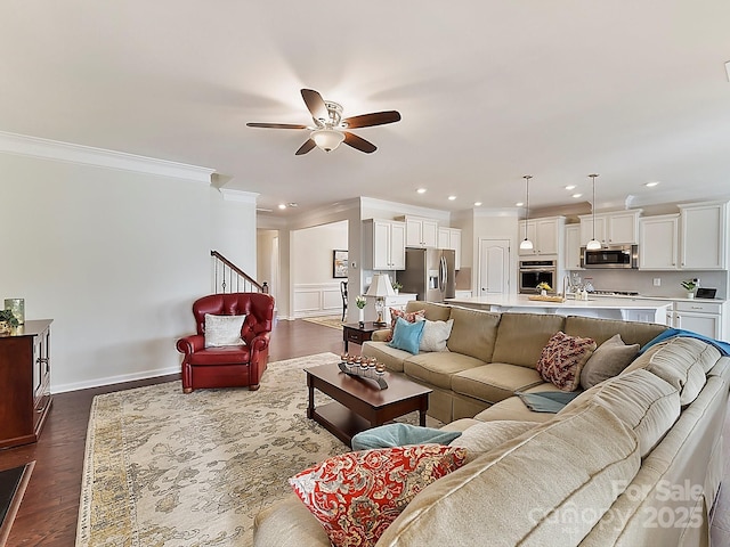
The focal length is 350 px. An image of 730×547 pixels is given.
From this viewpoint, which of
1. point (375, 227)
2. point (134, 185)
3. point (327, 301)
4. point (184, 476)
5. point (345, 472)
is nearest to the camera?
point (345, 472)

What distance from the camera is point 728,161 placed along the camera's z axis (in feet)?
14.0

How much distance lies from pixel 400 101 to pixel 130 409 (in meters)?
3.67

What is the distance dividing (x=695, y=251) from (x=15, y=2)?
26.3 ft

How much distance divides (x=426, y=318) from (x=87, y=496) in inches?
121

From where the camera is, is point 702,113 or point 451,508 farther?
point 702,113

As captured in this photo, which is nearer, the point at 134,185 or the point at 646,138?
the point at 646,138

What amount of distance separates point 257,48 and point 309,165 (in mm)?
2395

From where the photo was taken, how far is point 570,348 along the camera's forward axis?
2.59 metres

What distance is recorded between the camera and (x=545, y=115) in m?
3.04

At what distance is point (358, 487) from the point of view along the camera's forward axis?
2.84 feet

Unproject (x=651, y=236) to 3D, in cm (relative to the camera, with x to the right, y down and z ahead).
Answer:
(488, -63, 599)

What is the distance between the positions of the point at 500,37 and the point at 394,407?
2.37 meters

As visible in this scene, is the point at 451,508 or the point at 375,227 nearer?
the point at 451,508

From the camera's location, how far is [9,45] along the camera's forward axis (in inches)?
82.9

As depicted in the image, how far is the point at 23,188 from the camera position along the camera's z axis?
3.66 m

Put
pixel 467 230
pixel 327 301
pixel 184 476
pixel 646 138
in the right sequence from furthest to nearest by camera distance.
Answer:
pixel 327 301
pixel 467 230
pixel 646 138
pixel 184 476

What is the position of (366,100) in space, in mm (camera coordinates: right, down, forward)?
(14, -1377, 2807)

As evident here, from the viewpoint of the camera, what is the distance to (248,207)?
6246 millimetres

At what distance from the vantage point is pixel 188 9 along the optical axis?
1.83 m

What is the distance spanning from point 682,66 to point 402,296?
15.8 ft

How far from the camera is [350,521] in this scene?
850 mm

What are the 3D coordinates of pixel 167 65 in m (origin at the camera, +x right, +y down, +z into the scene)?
(-1.30, -1.36, 2.31)
